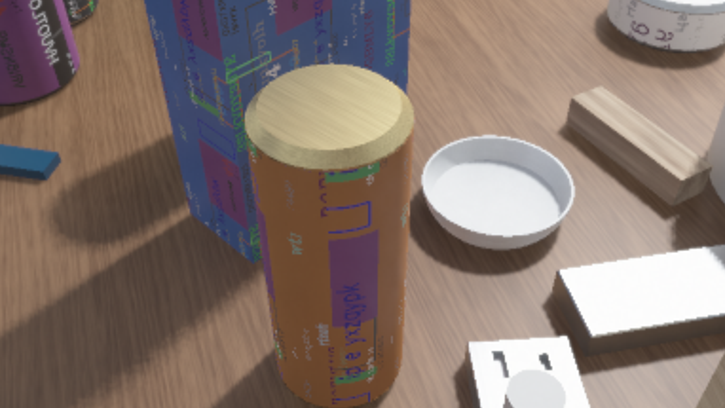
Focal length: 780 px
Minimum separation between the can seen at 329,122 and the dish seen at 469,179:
5.9 centimeters
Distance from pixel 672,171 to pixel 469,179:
10.2 centimeters
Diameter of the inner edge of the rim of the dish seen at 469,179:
7.3 centimeters
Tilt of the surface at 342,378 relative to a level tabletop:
90 deg
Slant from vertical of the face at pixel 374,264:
0 deg
